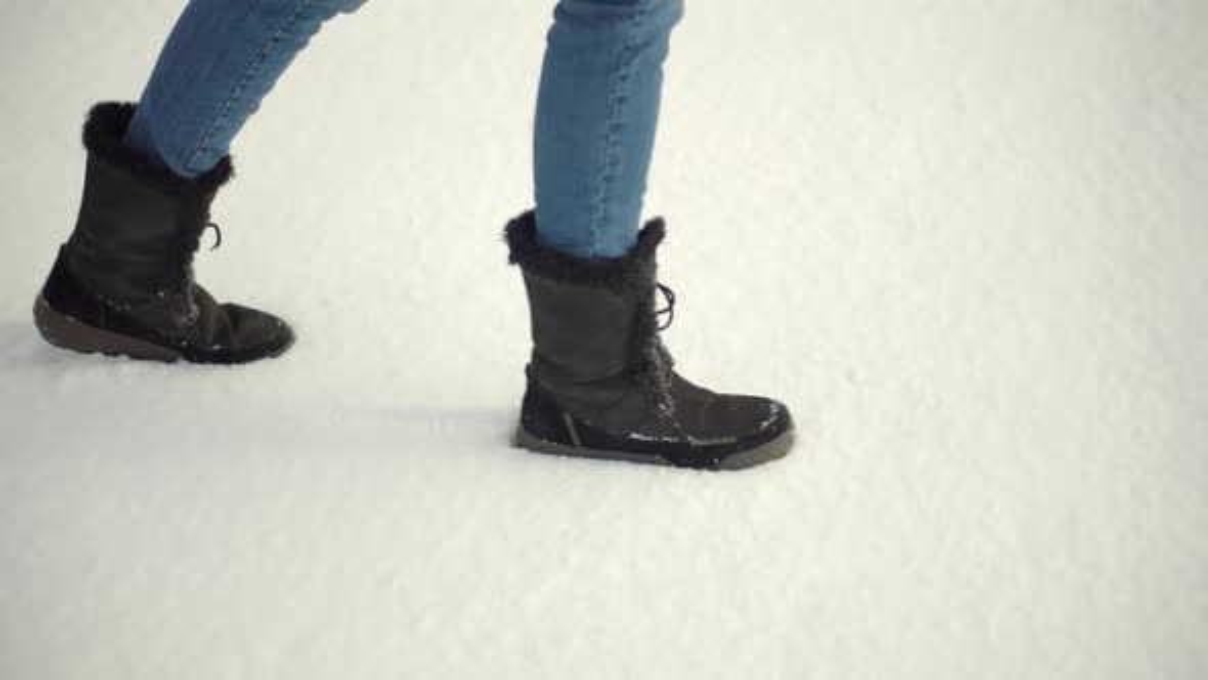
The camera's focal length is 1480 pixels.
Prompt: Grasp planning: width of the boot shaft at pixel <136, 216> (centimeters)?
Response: Looks like 13.4 cm.

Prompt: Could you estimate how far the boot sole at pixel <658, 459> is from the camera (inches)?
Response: Maybe 56.0 in.

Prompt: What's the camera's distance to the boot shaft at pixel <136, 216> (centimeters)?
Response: The camera is 146.4 cm from the boot shaft at pixel <136, 216>.

